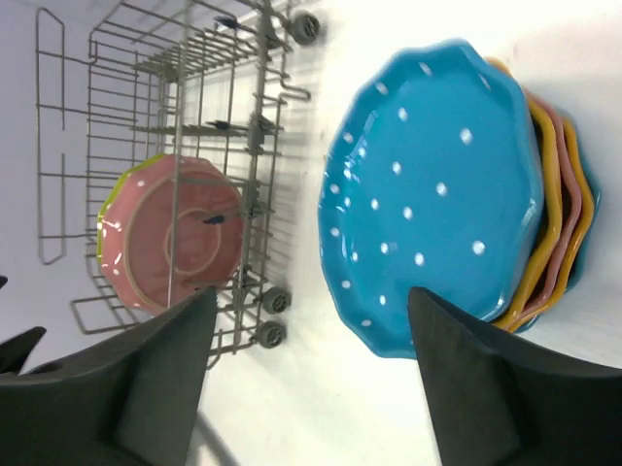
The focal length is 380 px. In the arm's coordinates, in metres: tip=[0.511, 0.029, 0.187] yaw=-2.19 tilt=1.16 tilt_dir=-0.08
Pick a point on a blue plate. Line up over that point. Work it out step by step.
Blue plate: at (431, 203)
Spot straight below the gripper: (449, 282)
Gap right in the picture ≈ -0.014 m
Gap up in the picture ≈ 0.047 m
Picture right, in the arm's axes = (cos(yaw), sin(yaw)) = (cos(-2.19), sin(-2.19)) = (-0.580, -0.814)
Picture up, in the arm's axes = (-sin(yaw), cos(yaw)) = (0.814, -0.580)
Move = gap right × picture right + gap up × picture up = -0.014 × (-0.580, -0.814) + 0.047 × (0.814, -0.580) = (0.046, -0.016) m
Goal = tip + move = (0.511, 0.029) + (0.046, -0.016) = (0.557, 0.013) m
Length of the move = √(0.046² + (-0.016)²) = 0.049 m
Lined up before moving (within 0.02 m)? 0.049 ≥ 0.02, so no
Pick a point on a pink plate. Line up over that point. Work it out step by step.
Pink plate: at (137, 220)
Spot straight below the gripper: (449, 282)
Gap right in the picture ≈ -0.288 m
Gap up in the picture ≈ 0.055 m
Picture right, in the arm's axes = (cos(yaw), sin(yaw)) = (cos(-2.19), sin(-2.19)) = (-0.580, -0.814)
Picture up, in the arm's axes = (-sin(yaw), cos(yaw)) = (0.814, -0.580)
Move = gap right × picture right + gap up × picture up = -0.288 × (-0.580, -0.814) + 0.055 × (0.814, -0.580) = (0.212, 0.203) m
Goal = tip + move = (0.511, 0.029) + (0.212, 0.203) = (0.723, 0.232) m
Length of the move = √(0.212² + 0.203²) = 0.294 m
Lined up before moving (within 0.02 m)? 0.294 ≥ 0.02, so no
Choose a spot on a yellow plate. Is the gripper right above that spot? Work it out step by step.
Yellow plate: at (154, 159)
Spot straight below the gripper: (449, 282)
Gap right in the picture ≈ -0.307 m
Gap up in the picture ≈ 0.124 m
Picture right, in the arm's axes = (cos(yaw), sin(yaw)) = (cos(-2.19), sin(-2.19)) = (-0.580, -0.814)
Picture up, in the arm's axes = (-sin(yaw), cos(yaw)) = (0.814, -0.580)
Move = gap right × picture right + gap up × picture up = -0.307 × (-0.580, -0.814) + 0.124 × (0.814, -0.580) = (0.279, 0.178) m
Goal = tip + move = (0.511, 0.029) + (0.279, 0.178) = (0.790, 0.207) m
Length of the move = √(0.279² + 0.178²) = 0.331 m
Lined up (within 0.02 m)? 0.331 ≥ 0.02, so no
